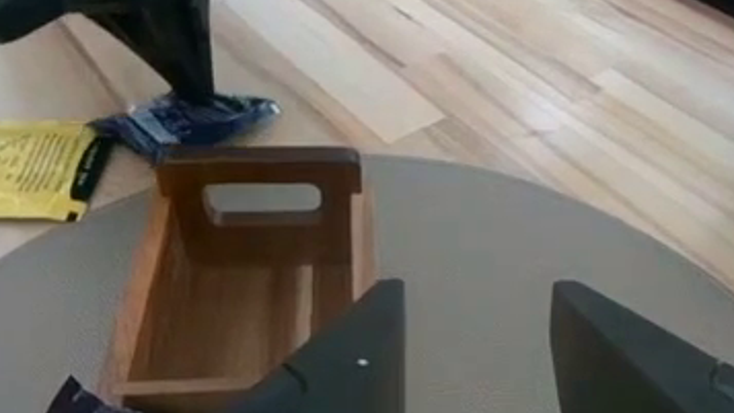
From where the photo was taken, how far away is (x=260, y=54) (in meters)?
0.398

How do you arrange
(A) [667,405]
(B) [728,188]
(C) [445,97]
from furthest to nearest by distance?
(C) [445,97] > (B) [728,188] > (A) [667,405]

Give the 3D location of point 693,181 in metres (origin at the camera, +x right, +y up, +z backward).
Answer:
(0.168, 0.013, -0.329)

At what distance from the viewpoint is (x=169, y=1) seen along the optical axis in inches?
11.91

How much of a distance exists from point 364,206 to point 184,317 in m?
0.075

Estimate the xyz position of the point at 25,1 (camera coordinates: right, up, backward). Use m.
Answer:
(-0.123, 0.075, -0.250)

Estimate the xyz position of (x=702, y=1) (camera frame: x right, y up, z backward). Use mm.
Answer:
(248, 152, -469)

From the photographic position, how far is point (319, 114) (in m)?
0.359

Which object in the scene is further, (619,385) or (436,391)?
(436,391)

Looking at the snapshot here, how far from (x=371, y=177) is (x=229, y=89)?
0.104 meters

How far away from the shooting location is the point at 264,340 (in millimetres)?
245

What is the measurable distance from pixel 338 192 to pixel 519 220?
0.104 meters

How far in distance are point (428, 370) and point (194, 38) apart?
200 mm

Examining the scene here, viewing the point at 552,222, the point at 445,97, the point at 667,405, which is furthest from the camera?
the point at 445,97

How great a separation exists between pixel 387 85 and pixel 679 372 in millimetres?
323

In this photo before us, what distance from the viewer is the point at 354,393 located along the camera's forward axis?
0.222ft

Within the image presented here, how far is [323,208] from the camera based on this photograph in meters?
0.246

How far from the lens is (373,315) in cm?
8.9

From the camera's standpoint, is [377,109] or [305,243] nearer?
[305,243]

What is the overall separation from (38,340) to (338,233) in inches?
4.57

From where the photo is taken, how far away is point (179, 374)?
232mm

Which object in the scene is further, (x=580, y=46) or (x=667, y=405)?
(x=580, y=46)

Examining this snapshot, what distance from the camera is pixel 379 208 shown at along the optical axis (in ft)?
1.012
